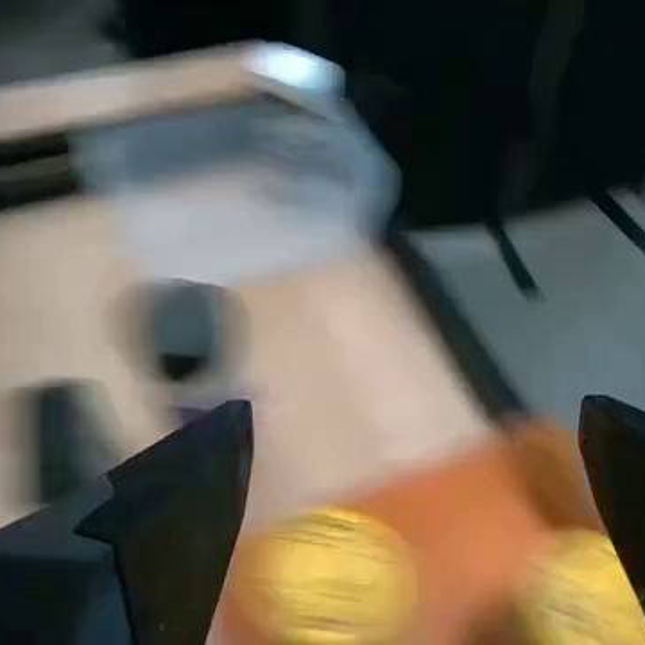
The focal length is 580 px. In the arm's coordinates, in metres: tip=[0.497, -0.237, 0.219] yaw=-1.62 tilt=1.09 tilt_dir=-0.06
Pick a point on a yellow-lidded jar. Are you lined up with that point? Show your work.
Yellow-lidded jar: at (332, 574)
Spot straight below the gripper: (383, 596)
Error right in the picture ≈ -0.016 m
Error up in the picture ≈ 0.006 m
Picture right, in the arm's axes = (cos(yaw), sin(yaw)) = (cos(-1.62), sin(-1.62)) = (-0.049, -0.999)
Picture up, in the arm's axes = (-sin(yaw), cos(yaw)) = (0.999, -0.049)
Move = error right · picture right + error up · picture up = -0.016 · (-0.049, -0.999) + 0.006 · (0.999, -0.049) = (0.007, 0.016) m
Goal = tip + move = (0.497, -0.237) + (0.007, 0.016) = (0.504, -0.221) m
Distance to move = √(0.007² + 0.016²) = 0.017 m
Lined up (within 0.02 m)? 0.017 < 0.02, so yes
